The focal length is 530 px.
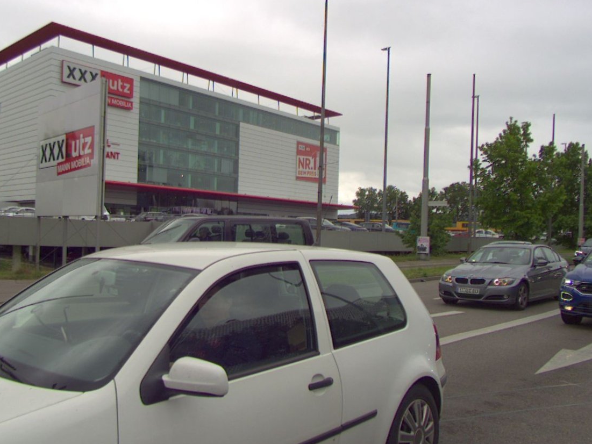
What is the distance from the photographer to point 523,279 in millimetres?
12680

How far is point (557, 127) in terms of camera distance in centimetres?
4953

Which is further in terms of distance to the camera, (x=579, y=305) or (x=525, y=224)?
(x=525, y=224)

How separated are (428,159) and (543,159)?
18.3 m

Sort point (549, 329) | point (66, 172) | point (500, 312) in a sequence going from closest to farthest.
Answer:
1. point (549, 329)
2. point (500, 312)
3. point (66, 172)

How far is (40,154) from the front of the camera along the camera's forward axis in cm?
1893

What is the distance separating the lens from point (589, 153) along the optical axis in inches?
2253

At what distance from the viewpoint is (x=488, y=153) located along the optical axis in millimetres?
46531

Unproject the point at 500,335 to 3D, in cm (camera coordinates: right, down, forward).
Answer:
(309, 170, 894)

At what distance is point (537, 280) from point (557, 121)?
40.8 meters

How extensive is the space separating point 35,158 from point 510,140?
121 ft

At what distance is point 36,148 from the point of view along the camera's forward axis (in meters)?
19.1

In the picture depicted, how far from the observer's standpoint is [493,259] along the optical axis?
14.9 m

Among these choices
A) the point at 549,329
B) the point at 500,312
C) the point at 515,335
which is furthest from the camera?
the point at 500,312

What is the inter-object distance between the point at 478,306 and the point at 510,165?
35.3 metres

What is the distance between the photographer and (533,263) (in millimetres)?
13234

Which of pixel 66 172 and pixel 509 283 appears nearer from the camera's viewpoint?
pixel 509 283

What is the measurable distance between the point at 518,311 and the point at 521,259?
11.5 feet

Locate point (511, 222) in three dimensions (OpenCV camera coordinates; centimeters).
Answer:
(1638, 6, 4544)

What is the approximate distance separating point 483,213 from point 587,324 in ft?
124

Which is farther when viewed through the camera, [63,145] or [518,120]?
[518,120]

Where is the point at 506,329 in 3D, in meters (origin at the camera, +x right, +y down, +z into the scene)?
(3.48, 1.76, 9.78)

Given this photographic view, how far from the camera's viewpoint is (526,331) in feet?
30.8
